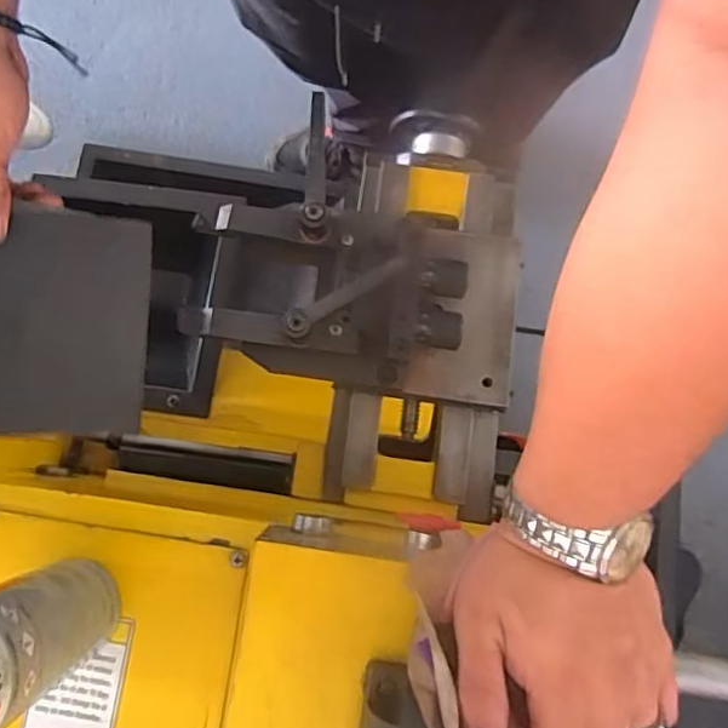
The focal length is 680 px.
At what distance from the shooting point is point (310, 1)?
551mm

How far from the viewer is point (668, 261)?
239 millimetres

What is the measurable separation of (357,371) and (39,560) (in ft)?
0.895

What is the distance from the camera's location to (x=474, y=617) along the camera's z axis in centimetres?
33.8

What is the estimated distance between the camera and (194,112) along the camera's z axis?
51.43 inches

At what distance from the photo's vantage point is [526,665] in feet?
1.073

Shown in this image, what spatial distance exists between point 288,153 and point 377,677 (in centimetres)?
107.9

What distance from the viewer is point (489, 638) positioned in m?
0.332

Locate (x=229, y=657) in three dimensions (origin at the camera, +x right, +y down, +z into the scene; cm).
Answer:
(-9.0, 19.1, 46.5)

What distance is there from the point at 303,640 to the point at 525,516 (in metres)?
0.135

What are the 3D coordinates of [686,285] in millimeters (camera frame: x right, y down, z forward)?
(108, -28, 237)

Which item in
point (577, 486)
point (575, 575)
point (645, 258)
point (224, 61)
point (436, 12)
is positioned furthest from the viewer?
point (224, 61)

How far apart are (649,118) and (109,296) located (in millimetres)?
319

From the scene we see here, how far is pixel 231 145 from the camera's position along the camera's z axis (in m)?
1.291

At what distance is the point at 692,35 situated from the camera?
0.206 metres

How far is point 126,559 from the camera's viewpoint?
1.545 ft

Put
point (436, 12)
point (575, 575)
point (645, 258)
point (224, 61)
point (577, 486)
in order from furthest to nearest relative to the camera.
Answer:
point (224, 61)
point (436, 12)
point (575, 575)
point (577, 486)
point (645, 258)

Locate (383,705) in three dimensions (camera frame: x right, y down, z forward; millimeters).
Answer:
(8, 169, 360)

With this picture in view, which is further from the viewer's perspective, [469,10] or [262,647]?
[469,10]

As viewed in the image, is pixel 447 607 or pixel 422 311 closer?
pixel 447 607

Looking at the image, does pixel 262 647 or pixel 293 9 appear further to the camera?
pixel 293 9

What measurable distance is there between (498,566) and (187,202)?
739 mm

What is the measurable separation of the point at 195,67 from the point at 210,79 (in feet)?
0.134
